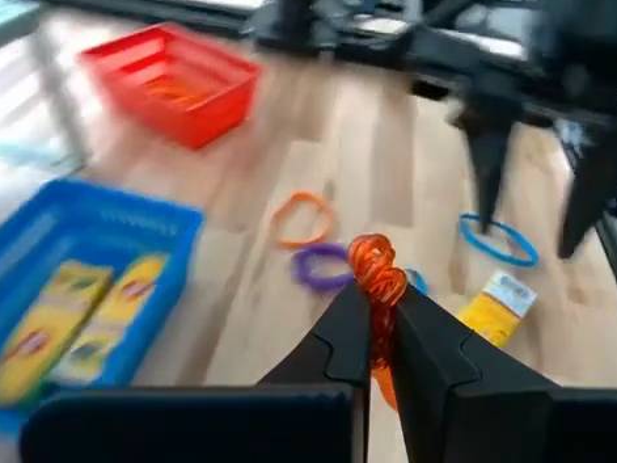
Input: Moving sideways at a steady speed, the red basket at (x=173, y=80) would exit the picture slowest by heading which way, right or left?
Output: right
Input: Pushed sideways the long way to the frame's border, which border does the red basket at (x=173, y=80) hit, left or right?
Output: right
